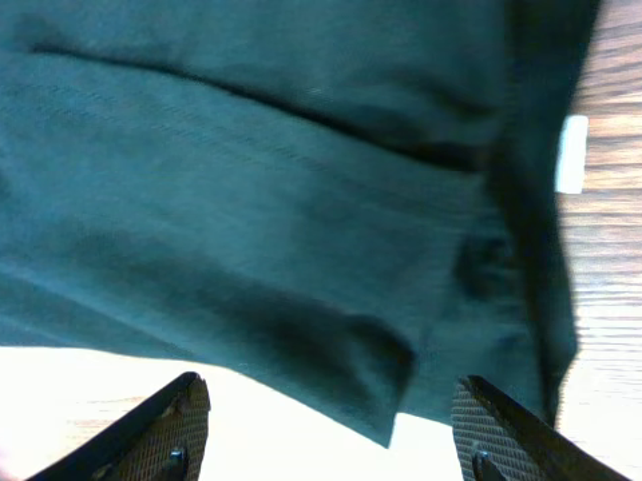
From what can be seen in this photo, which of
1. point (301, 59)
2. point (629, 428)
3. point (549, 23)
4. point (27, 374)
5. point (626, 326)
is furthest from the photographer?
point (27, 374)

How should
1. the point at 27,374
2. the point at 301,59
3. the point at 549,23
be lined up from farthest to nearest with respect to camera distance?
the point at 27,374 > the point at 301,59 > the point at 549,23

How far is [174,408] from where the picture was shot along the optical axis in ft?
0.250

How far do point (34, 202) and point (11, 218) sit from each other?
0.059 feet

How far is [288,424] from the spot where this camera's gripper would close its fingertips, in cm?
18.7

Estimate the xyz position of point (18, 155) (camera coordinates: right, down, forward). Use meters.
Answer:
(-0.134, -0.038, 0.193)

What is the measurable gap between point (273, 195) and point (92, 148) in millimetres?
81

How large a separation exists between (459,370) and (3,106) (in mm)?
222

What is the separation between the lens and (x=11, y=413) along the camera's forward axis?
369mm

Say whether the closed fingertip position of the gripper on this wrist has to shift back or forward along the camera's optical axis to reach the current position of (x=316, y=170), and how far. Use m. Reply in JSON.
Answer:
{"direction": "forward", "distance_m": 0.061}

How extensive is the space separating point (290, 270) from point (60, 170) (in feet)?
0.364

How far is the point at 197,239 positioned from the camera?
0.184 m

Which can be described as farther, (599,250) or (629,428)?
(629,428)

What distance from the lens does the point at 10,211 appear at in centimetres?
20.7

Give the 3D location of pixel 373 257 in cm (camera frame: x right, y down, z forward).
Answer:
(2.0, 0.6, 16.4)

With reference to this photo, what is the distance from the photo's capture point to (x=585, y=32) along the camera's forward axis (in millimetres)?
119

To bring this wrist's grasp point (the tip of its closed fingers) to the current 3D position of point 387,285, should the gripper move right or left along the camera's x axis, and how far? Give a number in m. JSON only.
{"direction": "right", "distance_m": 0.024}

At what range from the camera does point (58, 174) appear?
0.191 m

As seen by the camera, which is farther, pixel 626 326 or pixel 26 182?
pixel 26 182

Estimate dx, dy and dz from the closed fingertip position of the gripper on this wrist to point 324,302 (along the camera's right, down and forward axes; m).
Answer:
(0.000, -0.009, 0.084)

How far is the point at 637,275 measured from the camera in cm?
15.3

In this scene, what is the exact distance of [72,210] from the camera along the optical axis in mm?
198

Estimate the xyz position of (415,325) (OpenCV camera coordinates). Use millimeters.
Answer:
(38, 34, 172)

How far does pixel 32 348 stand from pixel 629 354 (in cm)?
34.8

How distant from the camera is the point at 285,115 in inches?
5.94

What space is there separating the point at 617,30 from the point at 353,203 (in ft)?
0.305

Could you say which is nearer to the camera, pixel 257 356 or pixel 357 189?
pixel 357 189
